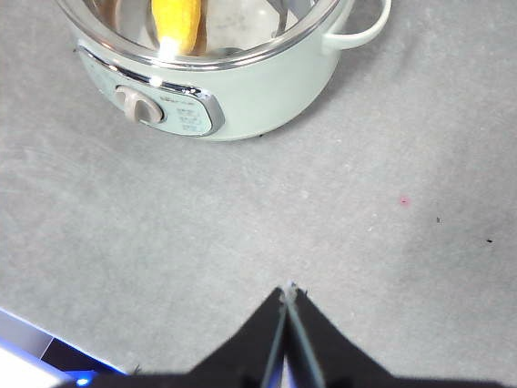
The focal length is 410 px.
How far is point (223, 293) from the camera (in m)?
0.382
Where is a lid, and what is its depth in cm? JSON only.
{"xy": [171, 34], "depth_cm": 34.3}
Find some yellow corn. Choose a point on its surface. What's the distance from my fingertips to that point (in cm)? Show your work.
Where the fingertips would meet: at (290, 296), depth: about 13.4 cm
Yellow corn: at (177, 17), depth: about 34.4 cm
Forward = object depth - fingertip depth = 34.4 - 13.4 = 21.0 cm
Right of the fingertips: about -9.4 cm
Down from the fingertips: about -19.2 cm
Straight-line distance = sqrt(forward^2 + right^2 + down^2) = sqrt(21.0^2 + (-9.4)^2 + (-19.2)^2) = 30.0 cm
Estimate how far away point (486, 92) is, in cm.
44.1
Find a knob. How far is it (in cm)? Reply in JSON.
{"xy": [139, 107], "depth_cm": 32.2}
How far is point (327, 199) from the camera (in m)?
0.407
